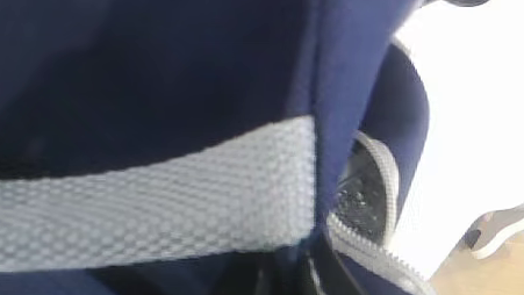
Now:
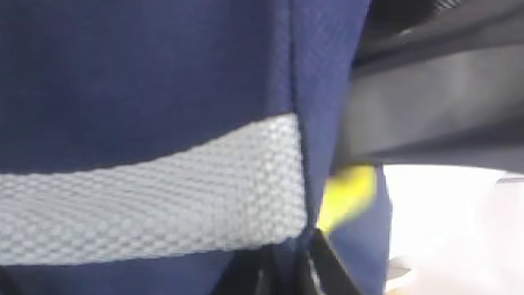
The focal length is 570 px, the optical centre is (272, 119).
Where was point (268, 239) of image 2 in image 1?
moved
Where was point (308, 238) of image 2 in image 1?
on the gripper
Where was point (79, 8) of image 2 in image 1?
out of view
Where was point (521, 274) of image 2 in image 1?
out of view
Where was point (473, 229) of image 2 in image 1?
out of view
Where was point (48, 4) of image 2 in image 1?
out of view
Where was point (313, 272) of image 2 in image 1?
on the gripper
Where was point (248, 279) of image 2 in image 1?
on the gripper
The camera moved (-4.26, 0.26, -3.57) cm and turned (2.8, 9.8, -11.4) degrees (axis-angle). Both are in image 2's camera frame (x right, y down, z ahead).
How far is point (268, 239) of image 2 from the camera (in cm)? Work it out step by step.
Same point in image 1: it moved, so can't triangulate
Depth ≈ 10.2 cm
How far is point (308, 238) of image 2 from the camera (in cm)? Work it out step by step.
Same point in image 1: it moves with the camera, so can't triangulate
Depth ≈ 10.6 cm
